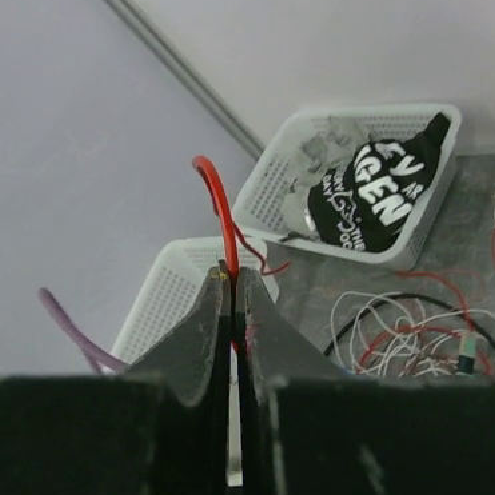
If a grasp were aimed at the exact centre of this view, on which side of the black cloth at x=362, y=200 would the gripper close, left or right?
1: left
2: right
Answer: 1
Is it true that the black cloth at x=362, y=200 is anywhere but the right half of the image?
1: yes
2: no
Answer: 2
